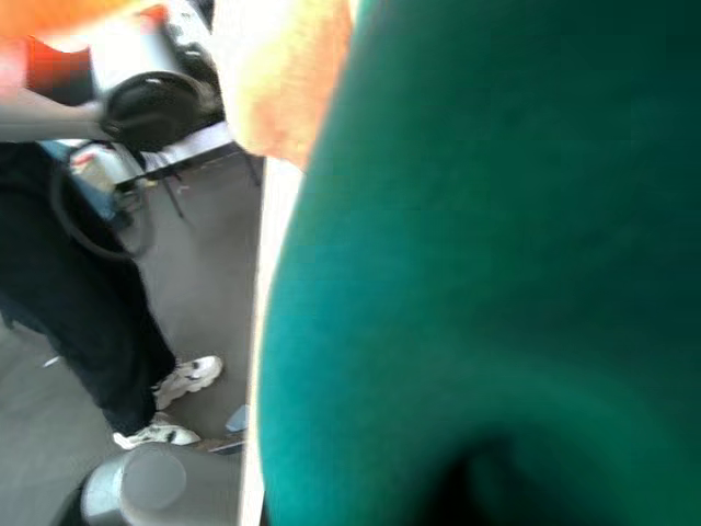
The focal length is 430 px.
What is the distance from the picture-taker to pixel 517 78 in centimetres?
5.3

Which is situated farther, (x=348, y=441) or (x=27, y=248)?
(x=27, y=248)

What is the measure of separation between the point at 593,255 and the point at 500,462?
34 mm

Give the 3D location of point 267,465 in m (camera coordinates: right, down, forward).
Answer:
(-0.012, 0.032, 0.068)

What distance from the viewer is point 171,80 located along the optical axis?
0.950ft

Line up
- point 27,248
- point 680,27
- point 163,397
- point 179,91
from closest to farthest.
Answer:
point 680,27 → point 179,91 → point 27,248 → point 163,397

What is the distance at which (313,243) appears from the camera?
0.06m

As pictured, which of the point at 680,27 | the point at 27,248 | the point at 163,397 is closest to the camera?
the point at 680,27

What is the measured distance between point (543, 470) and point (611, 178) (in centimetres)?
4.2

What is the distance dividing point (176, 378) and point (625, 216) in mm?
1299

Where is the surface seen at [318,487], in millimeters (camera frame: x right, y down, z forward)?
(-4, 33, 63)

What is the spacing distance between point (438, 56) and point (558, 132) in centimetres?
1.8

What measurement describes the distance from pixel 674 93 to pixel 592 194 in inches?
0.66

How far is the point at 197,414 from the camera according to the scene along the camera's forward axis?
1160 millimetres

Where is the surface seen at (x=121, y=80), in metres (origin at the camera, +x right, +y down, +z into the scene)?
(-0.148, -0.121, 0.284)

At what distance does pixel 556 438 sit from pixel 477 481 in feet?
0.05

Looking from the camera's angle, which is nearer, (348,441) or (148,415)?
(348,441)

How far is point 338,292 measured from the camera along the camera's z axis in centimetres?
6.1

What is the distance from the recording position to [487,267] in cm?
5.3

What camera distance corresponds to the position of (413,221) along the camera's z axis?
5.7cm

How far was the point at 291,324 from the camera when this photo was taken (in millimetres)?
64

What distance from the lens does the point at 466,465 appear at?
63 mm

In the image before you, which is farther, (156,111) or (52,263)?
(52,263)
